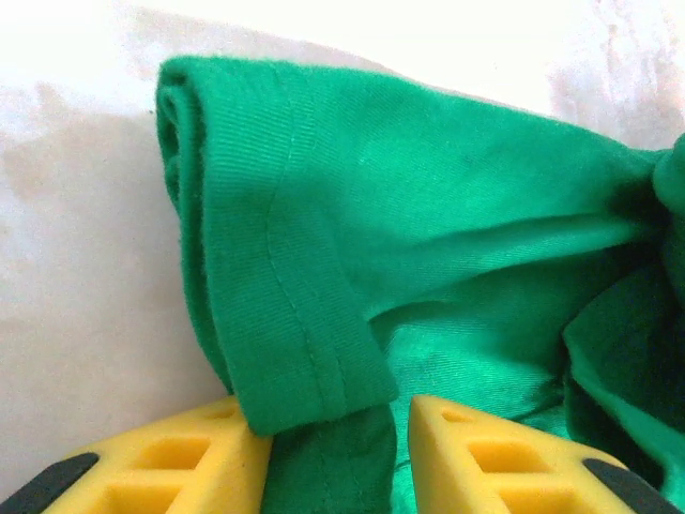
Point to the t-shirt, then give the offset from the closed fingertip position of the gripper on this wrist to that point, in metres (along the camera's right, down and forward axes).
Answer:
(428, 214), offset (0.023, -0.046, 0.016)

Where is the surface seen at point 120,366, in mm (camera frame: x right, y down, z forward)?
(-40, 20, 78)

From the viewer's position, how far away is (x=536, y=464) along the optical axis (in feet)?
0.219

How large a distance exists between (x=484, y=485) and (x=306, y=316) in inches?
1.52

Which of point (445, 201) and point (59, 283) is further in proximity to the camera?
point (445, 201)

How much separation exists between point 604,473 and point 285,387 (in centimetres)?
5.1

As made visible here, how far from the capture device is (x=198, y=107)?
64mm

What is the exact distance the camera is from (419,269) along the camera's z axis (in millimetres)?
111

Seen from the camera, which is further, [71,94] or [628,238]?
[628,238]

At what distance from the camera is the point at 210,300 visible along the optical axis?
6.8 cm

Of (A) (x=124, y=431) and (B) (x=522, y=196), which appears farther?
(B) (x=522, y=196)

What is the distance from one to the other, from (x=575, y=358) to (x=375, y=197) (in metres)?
0.100

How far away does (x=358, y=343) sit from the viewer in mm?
85

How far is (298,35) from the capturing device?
96 mm

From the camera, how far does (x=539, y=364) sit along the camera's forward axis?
0.460ft

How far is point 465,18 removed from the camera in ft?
0.421

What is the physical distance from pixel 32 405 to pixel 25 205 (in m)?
0.034

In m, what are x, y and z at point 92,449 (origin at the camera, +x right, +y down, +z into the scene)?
(-0.038, 0.030, 0.066)
